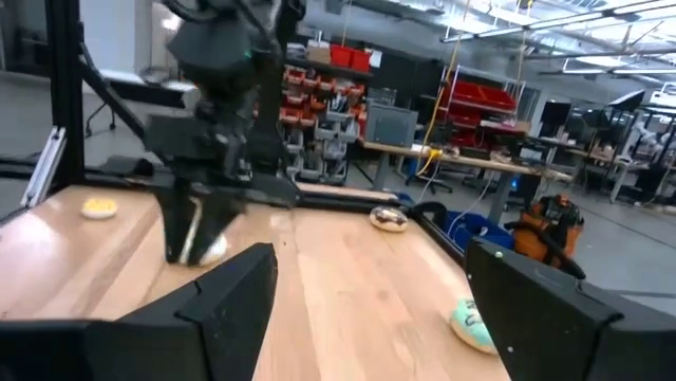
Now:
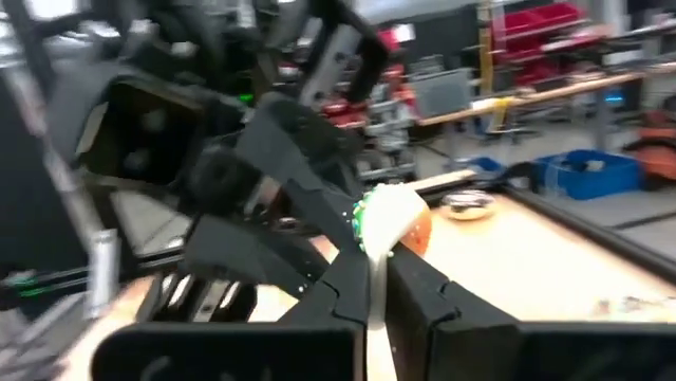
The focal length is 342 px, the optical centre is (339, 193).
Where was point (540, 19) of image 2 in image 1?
[484, 97]
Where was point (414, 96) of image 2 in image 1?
[366, 119]
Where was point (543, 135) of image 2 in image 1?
[454, 193]
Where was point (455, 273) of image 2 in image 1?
[368, 263]
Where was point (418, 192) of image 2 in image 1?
[353, 197]
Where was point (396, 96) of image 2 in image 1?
[351, 112]
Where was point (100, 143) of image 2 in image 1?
moved
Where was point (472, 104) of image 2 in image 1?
[410, 144]
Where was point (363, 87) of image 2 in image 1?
moved
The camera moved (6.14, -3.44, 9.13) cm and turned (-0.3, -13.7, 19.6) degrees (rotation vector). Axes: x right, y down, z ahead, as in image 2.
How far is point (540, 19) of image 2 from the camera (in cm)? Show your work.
Same point in image 1: (484, 97)
Lens distortion: small
Corrected for the turn = (484, 97) rotated by (0.3, 13.7, -19.6) degrees = (543, 18)
Parallax in x = 543 - 540 = 3 px, too small to triangulate
Depth by eye ≈ 300.9 cm
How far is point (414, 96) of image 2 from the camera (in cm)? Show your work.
Same point in image 1: (366, 119)
Lens distortion: small
Corrected for the turn = (366, 119) rotated by (0.3, 13.7, -19.6) degrees = (421, 95)
Parallax in x = 421 - 414 = 7 px, too small to triangulate
Depth by eye ≈ 208.4 cm
